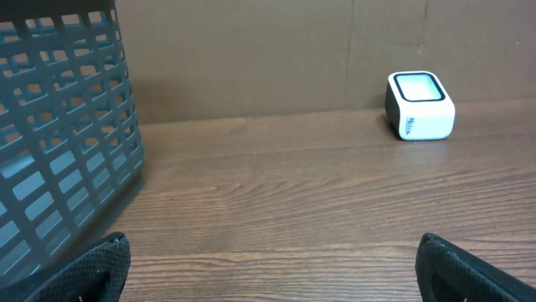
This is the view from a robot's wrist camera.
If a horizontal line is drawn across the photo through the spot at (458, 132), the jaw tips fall below it.
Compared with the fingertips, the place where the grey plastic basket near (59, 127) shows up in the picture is higher.
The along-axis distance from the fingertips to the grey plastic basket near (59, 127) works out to 15.9 cm.
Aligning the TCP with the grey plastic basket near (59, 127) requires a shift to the left.
